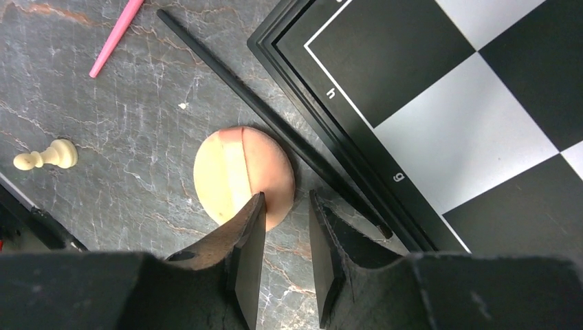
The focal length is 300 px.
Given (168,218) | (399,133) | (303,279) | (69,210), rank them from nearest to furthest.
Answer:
(399,133) → (303,279) → (168,218) → (69,210)

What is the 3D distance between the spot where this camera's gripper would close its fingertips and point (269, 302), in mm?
76

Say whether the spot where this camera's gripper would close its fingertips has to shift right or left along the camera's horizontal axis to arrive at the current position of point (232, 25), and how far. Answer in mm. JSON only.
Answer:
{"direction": "left", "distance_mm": 26}

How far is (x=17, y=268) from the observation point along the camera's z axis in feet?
0.109

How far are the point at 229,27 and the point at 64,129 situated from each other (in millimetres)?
154

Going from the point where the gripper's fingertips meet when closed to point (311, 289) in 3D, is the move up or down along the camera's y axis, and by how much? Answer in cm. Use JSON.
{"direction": "down", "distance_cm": 5.4}

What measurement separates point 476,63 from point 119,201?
22.2cm

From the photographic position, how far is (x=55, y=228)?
251 mm

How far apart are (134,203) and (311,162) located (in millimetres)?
136

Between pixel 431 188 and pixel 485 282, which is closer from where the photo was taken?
pixel 485 282

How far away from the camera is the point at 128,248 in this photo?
221mm

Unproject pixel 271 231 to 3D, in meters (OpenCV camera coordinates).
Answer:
(-0.010, 0.037, 0.169)

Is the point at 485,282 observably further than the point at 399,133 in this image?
No

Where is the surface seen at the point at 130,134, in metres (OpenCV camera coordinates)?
(-0.102, -0.020, 0.189)

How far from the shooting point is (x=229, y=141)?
0.489ft

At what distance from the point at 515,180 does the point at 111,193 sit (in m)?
0.232

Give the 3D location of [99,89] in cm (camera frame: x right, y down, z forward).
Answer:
(-12.2, -4.9, 18.9)

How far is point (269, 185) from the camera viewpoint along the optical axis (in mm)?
148

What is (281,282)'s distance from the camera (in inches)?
6.93

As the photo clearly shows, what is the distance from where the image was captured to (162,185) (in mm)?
191

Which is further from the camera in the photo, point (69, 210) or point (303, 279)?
point (69, 210)

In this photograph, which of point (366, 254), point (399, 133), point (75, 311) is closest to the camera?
point (75, 311)

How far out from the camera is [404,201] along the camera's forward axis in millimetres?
100

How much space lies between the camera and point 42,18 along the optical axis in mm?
191

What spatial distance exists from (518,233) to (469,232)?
13mm

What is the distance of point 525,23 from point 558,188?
0.046 metres

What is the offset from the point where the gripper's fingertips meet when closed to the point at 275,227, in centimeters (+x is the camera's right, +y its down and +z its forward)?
(-0.7, 1.8, 1.7)
